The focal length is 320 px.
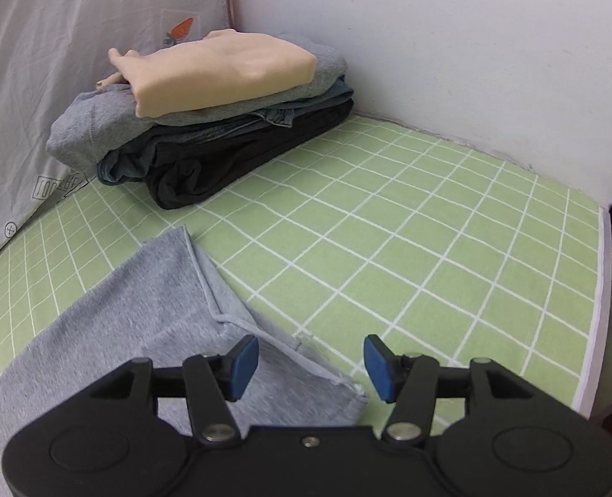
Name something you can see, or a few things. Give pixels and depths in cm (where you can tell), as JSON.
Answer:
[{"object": "sheet", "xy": [434, 244], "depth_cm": 25.0}, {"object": "grey printed curtain", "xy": [52, 74]}, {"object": "white wall", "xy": [477, 53], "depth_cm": 28.8}]

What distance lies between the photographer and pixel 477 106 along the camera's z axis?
333 mm

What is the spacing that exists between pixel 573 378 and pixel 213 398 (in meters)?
0.221

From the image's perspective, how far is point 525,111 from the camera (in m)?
0.287

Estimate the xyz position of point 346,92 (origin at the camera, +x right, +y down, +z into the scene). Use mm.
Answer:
(57, -225, 418)

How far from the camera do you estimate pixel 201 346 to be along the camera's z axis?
0.652 ft

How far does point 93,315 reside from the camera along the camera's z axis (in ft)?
0.767

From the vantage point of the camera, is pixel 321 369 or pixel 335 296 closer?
pixel 321 369

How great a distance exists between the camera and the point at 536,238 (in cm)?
24.0

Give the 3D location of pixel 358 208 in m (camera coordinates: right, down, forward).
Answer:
(0.050, -0.038, 0.296)

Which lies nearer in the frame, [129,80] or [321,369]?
[321,369]

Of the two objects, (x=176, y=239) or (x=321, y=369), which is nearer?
(x=321, y=369)

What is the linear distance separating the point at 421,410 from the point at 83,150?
1.097ft

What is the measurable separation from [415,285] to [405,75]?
31.8cm

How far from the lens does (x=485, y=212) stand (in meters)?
0.273

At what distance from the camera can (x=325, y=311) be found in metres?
0.217

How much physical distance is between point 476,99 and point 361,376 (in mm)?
358

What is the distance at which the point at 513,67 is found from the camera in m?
0.265
